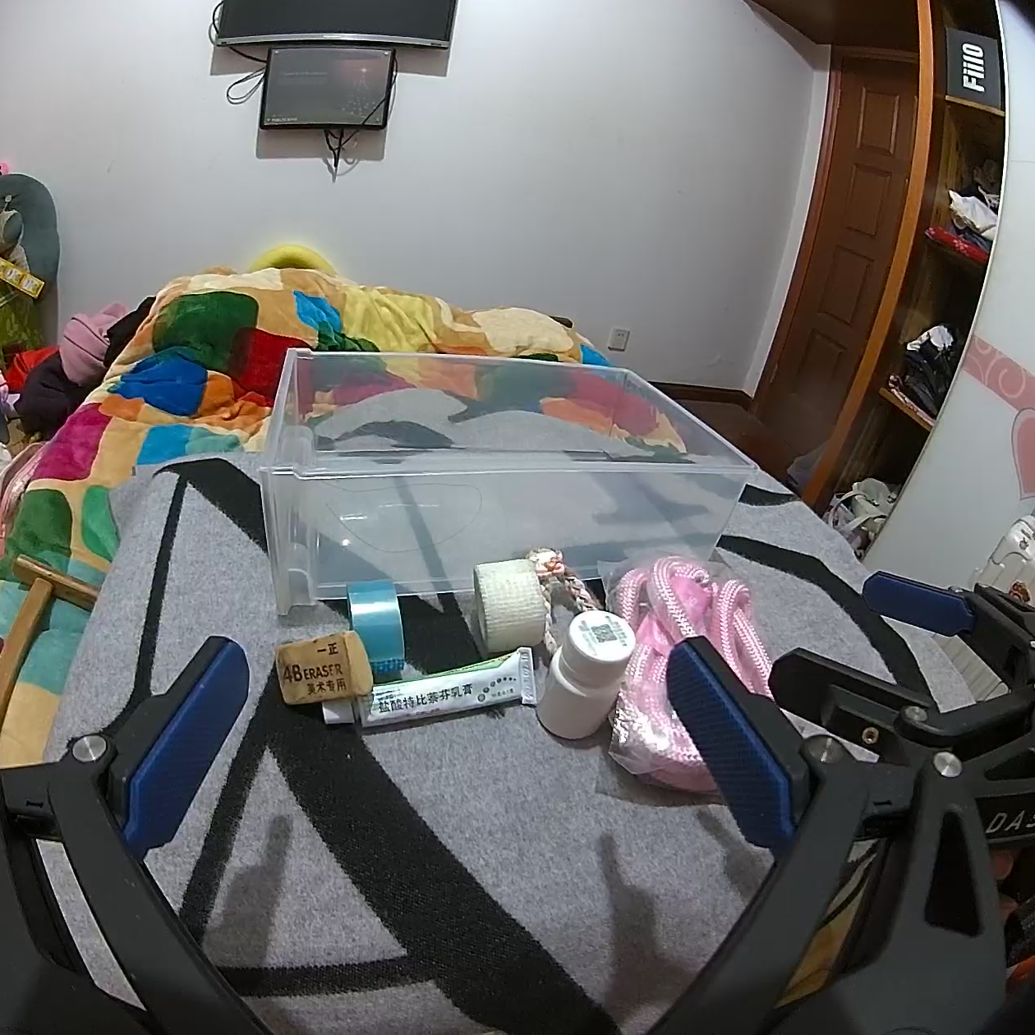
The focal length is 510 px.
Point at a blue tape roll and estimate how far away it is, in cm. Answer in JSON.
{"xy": [374, 603], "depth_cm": 18.9}
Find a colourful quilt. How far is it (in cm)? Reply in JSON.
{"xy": [195, 376], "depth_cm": 60.4}
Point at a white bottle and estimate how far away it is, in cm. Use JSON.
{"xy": [583, 680], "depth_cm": 16.5}
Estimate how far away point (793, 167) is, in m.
1.569
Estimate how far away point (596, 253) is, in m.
1.734
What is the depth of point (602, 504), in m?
0.233
